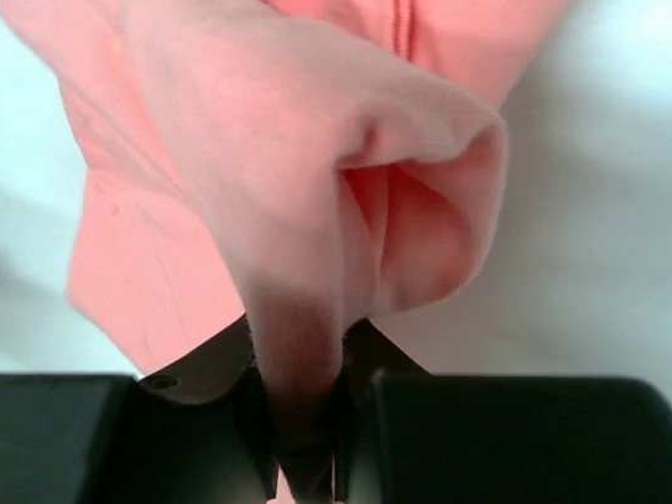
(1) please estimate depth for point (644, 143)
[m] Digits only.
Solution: 0.154
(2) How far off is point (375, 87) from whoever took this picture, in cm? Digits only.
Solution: 9.2
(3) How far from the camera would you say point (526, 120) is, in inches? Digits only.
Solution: 6.5
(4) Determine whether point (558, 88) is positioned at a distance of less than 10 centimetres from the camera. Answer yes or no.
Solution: No
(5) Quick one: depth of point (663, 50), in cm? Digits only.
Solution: 14.4
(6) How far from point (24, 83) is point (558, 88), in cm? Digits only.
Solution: 26.6
